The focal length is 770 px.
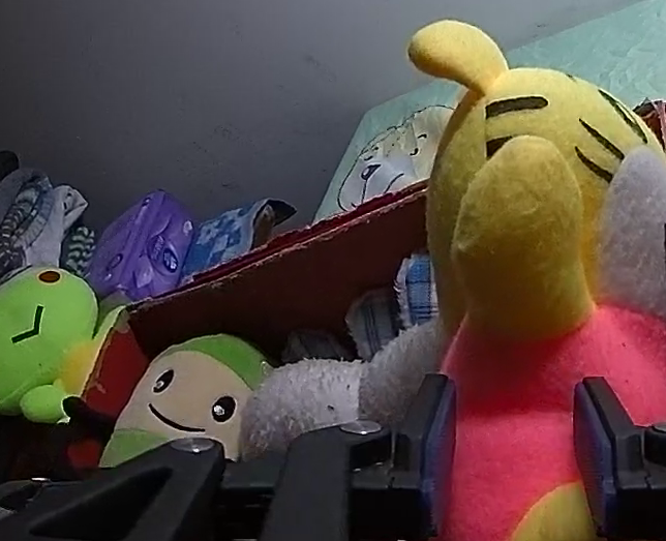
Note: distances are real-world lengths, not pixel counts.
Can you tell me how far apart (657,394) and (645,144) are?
7.2 cm

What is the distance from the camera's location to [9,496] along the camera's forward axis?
21.3cm

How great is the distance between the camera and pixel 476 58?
8.17 inches

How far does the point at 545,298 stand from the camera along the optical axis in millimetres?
164

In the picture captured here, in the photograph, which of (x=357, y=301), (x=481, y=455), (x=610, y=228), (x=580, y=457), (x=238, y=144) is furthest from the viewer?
(x=238, y=144)

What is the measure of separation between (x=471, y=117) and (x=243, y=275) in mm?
184

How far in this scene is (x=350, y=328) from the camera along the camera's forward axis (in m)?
0.372

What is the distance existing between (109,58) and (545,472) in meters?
0.781

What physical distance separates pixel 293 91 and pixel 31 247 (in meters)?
0.327

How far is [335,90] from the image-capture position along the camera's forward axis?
768 mm

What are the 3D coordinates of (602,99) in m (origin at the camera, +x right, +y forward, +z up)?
(0.073, 0.198, 0.047)

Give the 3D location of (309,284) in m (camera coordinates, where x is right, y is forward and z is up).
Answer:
(-0.011, 0.358, -0.007)

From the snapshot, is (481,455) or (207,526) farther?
(481,455)

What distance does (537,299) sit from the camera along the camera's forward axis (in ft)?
0.539

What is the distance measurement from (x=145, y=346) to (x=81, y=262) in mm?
488

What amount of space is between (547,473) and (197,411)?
21.8 centimetres

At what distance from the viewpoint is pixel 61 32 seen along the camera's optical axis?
81.5 centimetres

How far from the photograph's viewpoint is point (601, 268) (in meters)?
0.182

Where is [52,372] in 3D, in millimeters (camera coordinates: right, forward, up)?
(-222, 574, -81)

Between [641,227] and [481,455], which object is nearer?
[481,455]

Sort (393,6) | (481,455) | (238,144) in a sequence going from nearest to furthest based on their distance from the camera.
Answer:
(481,455) < (393,6) < (238,144)

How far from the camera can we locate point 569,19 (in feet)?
2.101

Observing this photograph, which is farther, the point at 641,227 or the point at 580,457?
the point at 641,227
